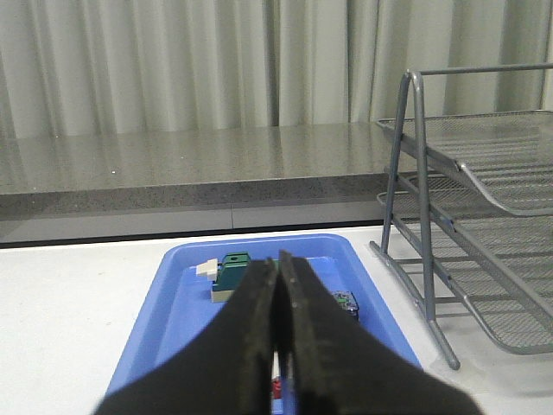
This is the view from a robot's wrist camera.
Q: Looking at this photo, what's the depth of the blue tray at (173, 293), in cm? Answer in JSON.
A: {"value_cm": 53.3}
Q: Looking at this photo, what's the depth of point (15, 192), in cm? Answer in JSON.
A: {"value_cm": 69.2}
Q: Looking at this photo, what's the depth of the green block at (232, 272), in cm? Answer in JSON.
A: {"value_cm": 51.1}
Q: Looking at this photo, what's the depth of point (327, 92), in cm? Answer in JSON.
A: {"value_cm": 120.5}
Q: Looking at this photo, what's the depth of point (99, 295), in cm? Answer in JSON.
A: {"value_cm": 55.3}
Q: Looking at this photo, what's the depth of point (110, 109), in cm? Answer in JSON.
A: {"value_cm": 122.5}
